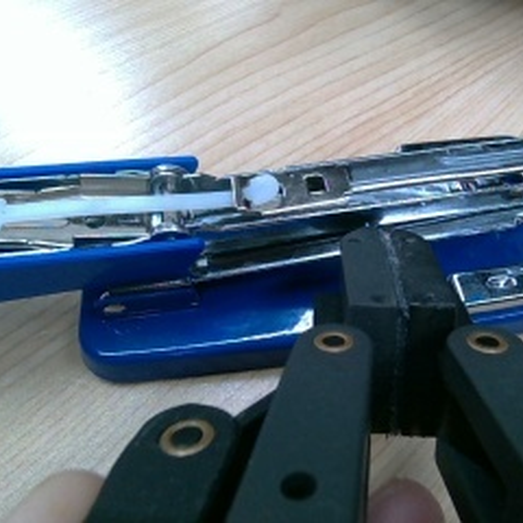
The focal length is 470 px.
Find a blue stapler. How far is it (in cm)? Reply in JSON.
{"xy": [197, 253], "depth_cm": 9.5}
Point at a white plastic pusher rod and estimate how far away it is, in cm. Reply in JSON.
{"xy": [5, 212], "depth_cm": 9.2}
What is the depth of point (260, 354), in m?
0.108
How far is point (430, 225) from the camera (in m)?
0.113
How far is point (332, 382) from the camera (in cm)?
6.2
